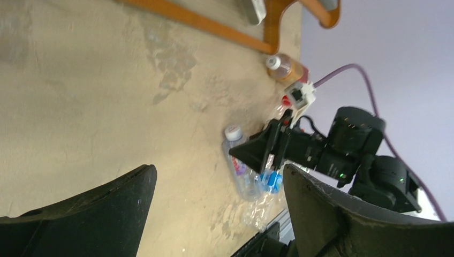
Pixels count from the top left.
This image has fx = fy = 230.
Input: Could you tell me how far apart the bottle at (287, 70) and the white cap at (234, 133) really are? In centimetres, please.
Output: 22.3 cm
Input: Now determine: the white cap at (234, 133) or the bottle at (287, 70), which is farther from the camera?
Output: the bottle
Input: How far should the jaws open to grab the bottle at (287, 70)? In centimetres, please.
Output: 6.5 cm
